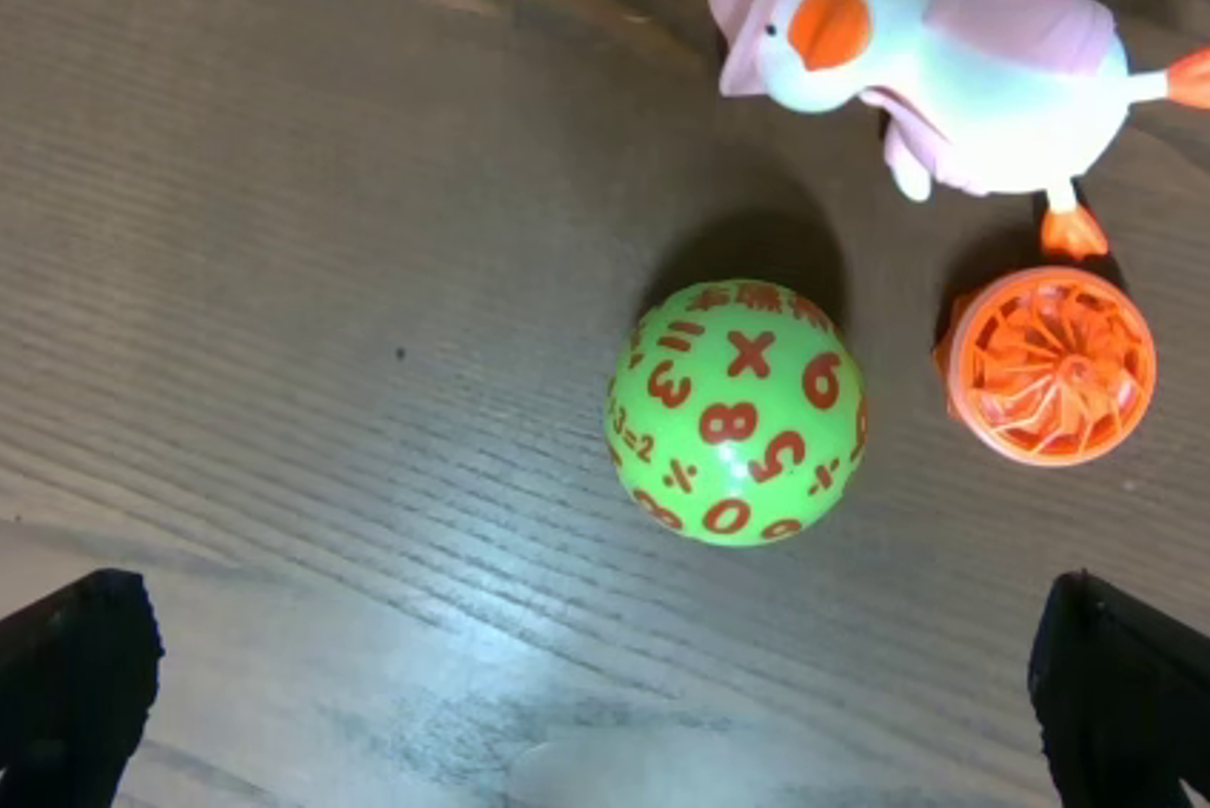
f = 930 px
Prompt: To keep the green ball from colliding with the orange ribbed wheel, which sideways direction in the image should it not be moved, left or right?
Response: right

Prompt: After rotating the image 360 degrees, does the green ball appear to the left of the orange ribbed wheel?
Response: yes

